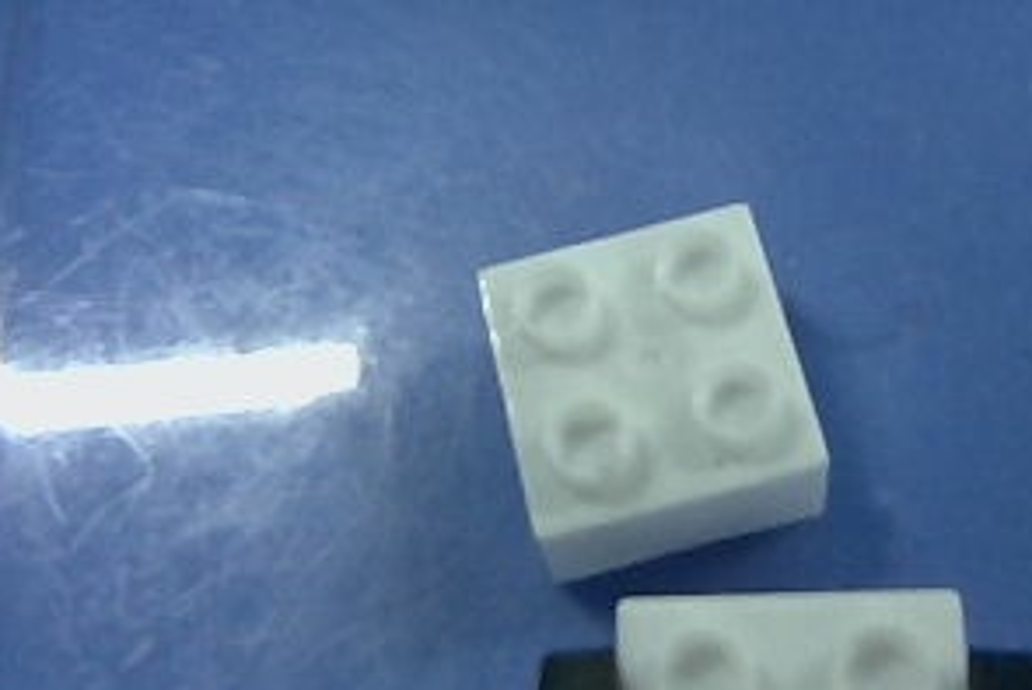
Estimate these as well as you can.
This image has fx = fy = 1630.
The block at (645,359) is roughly 3.2 centimetres across.
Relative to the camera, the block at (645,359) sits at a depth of 17.6 centimetres.
